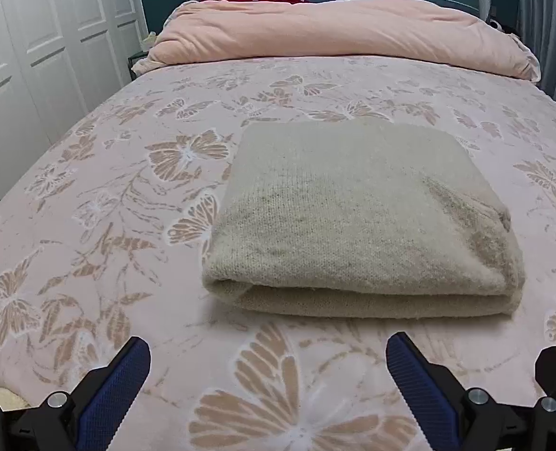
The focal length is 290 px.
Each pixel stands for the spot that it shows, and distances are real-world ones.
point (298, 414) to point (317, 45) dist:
1021 millimeters.
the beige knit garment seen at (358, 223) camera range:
194 millimeters.
